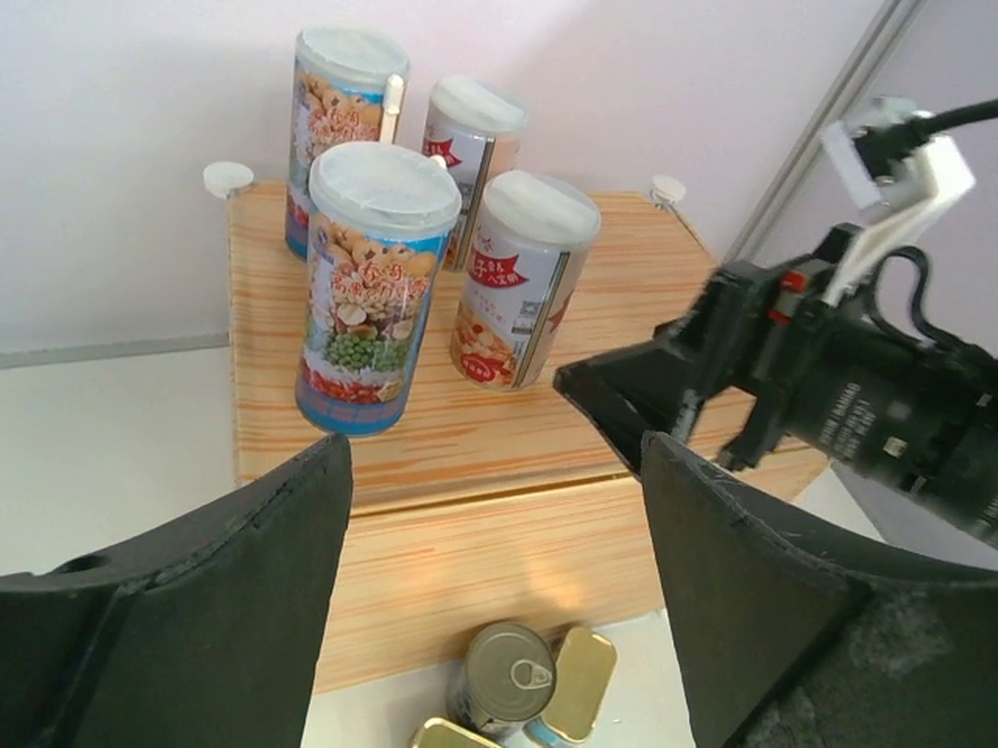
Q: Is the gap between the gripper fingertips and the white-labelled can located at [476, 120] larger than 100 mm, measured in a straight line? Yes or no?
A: yes
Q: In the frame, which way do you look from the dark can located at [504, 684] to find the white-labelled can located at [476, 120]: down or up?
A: up
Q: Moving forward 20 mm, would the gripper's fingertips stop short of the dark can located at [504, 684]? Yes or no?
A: yes
